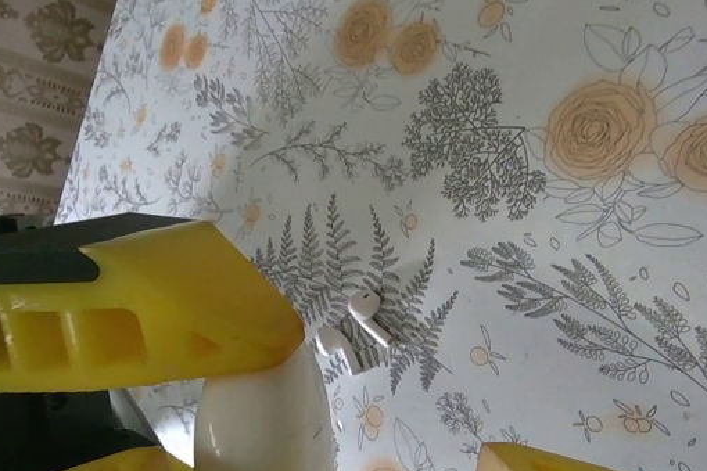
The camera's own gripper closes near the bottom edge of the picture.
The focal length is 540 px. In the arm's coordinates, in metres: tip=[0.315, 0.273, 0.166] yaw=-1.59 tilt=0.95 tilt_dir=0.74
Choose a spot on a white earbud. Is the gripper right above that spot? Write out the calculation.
White earbud: at (333, 341)
Going straight down, the gripper lands at: (603, 409)
Offset right in the picture: about -0.130 m
Offset up in the picture: about 0.032 m
Picture right, in the arm's axes = (cos(yaw), sin(yaw)) = (cos(-1.59), sin(-1.59)) = (-0.019, -1.000)
Picture up, in the arm's axes = (-sin(yaw), cos(yaw)) = (1.000, -0.019)
Move = offset right * picture right + offset up * picture up = -0.130 * (-0.019, -1.000) + 0.032 * (1.000, -0.019) = (0.034, 0.129) m
New position = tip + move = (0.315, 0.273) + (0.034, 0.129) = (0.349, 0.402) m
Distance to move = sqrt(0.034^2 + 0.129^2) = 0.133 m
Lined up (within 0.02 m)? 0.133 >= 0.02, so no
